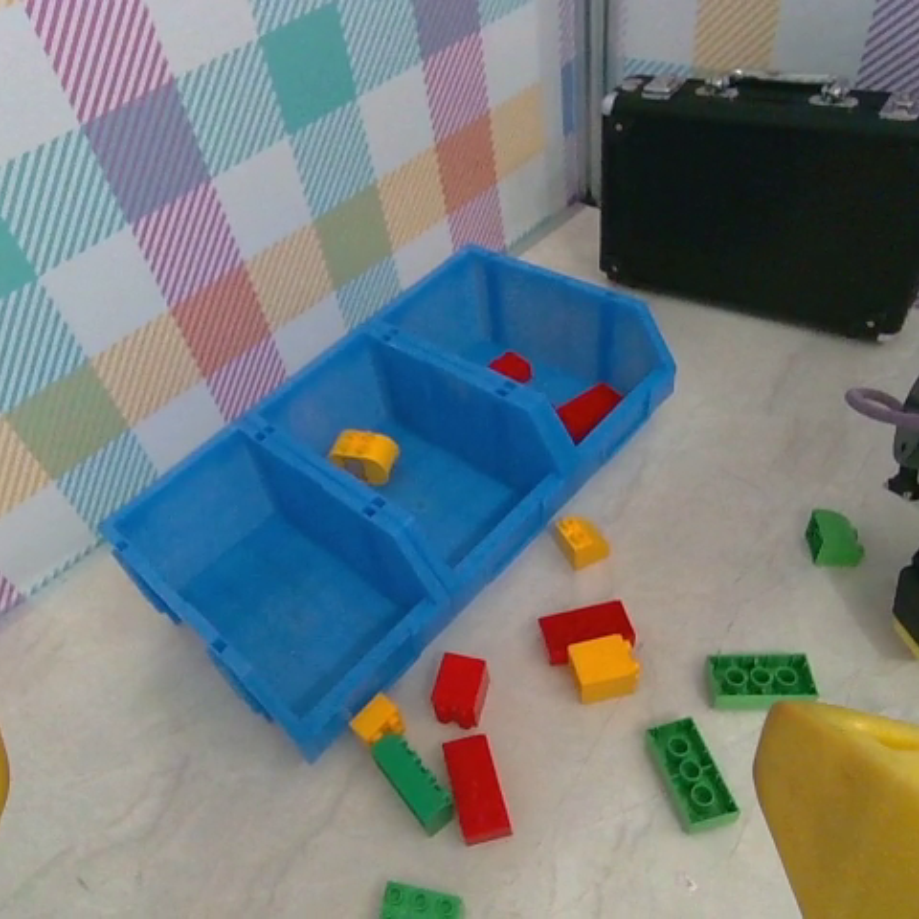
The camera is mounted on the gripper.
A grasp on the red lego at x=462, y=684 requires a jaw opening of about 35 millimetres.
As the crow flies, the black hard case at x=762, y=192 to the green brick at x=703, y=803 is 521 millimetres.
The green brick at x=703, y=803 is at a depth of 466 millimetres.
Between the black hard case at x=762, y=192 and the red lego at x=462, y=684, the one that lies farther from the camera is the black hard case.
The 3D distance between the red lego at x=462, y=684 and the blue tray at x=316, y=579 comes to 177 millimetres.
